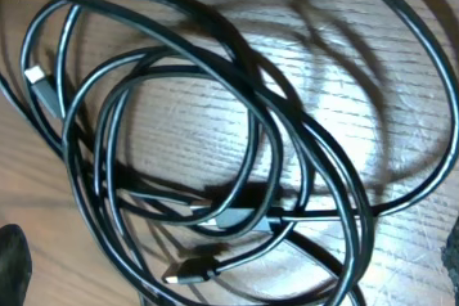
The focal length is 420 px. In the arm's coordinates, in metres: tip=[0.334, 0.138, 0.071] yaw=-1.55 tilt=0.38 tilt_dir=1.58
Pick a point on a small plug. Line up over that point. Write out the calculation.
Small plug: pixel (196, 270)
Spot straight below the gripper: (296, 136)
Error right in the image ≈ -0.048 m
Error up in the image ≈ -0.093 m
Image right, in the arm's axes = (cos(yaw), sin(yaw)) = (cos(-1.55), sin(-1.55)) = (0.021, -1.000)
Image up, in the arm's axes = (-sin(yaw), cos(yaw)) = (1.000, 0.021)
Move = error right × image right + error up × image up = -0.048 × (0.021, -1.000) + (-0.093) × (1.000, 0.021) = (-0.094, 0.046) m
New position = tip + move = (0.334, 0.138) + (-0.094, 0.046) = (0.240, 0.184) m
Distance to move = √((-0.094)² + 0.046²) = 0.105 m
Lined up already (within 0.02 m)? 0.105 ≥ 0.02, so no
